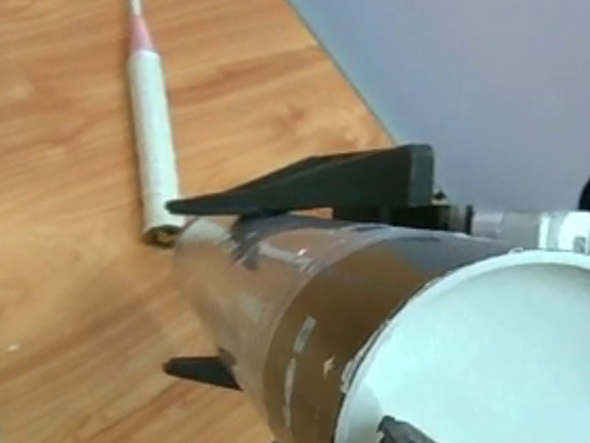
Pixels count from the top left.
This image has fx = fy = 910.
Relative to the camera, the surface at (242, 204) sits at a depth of 381 millimeters.
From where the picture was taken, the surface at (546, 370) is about 152 millimeters away.
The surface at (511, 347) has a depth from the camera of 151 millimeters.
